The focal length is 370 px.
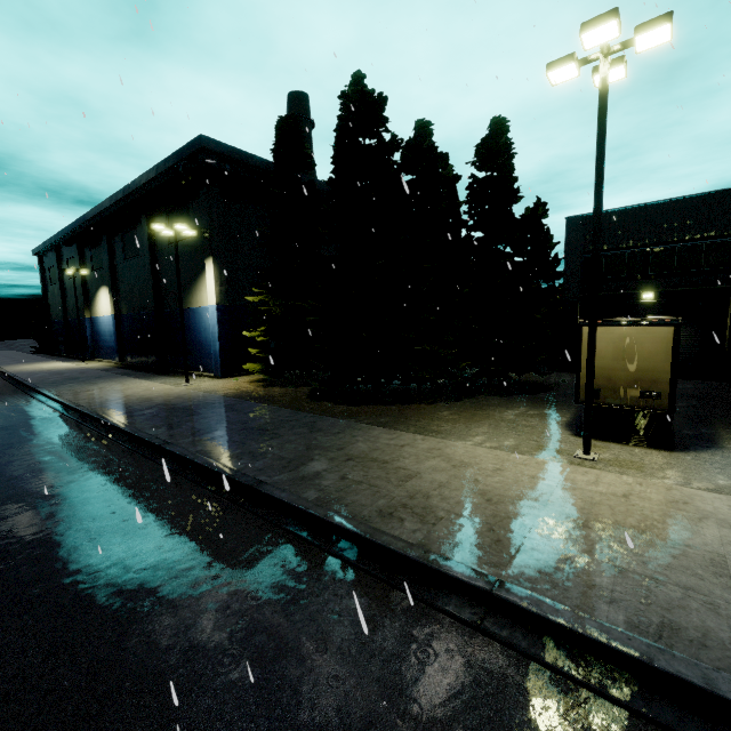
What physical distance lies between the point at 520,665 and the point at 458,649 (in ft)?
2.19

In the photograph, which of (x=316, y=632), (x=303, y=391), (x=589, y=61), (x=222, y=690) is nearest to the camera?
(x=222, y=690)

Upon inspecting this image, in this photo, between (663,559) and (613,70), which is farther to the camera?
(613,70)

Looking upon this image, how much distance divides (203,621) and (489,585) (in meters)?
3.81

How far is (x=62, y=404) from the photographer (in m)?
18.4

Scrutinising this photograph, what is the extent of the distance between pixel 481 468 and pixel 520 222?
15.0 meters

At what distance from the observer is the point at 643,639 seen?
4.03m

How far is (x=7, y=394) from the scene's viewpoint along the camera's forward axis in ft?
73.6

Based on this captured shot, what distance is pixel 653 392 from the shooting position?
1002 centimetres

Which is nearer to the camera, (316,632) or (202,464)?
(316,632)

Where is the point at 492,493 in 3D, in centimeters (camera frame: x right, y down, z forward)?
(262, 264, 752)

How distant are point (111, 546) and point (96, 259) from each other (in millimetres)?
45907

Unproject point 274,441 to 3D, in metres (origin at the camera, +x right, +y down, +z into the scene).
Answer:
(-2.80, 2.35, 11.29)

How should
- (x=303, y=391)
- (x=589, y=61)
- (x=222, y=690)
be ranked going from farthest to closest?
1. (x=303, y=391)
2. (x=589, y=61)
3. (x=222, y=690)

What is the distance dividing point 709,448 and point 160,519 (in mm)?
14060

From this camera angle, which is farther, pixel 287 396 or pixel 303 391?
pixel 303 391

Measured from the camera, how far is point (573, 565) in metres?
5.28

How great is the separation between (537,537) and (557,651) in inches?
78.5

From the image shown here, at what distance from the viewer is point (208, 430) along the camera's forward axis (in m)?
12.7

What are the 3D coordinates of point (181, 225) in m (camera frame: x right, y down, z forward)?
(-11.06, -8.39, 21.91)

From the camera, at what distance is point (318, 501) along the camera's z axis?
738cm

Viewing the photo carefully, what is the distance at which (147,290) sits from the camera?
33.2 m

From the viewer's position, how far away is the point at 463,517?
6641 mm
